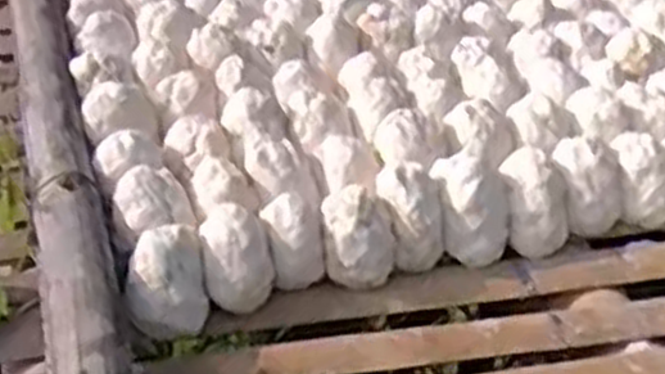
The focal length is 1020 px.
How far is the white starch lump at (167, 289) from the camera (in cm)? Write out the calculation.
Opposite edges: (168, 224), (168, 340)
Actual size ≈ 10.0 cm
Size in pixels = 340 − 224 = 116 px
Depth = focal length × actual size ÷ size in pixels = 1020 × 10.0 ÷ 116 = 87.9 cm
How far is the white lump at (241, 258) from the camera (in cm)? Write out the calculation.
Opposite edges: (229, 202), (245, 314)
Actual size ≈ 10.0 cm
Size in pixels = √((245 − 229)² + (314 − 202)²) = 113 px
Depth = focal length × actual size ÷ size in pixels = 1020 × 10.0 ÷ 113 = 90.3 cm
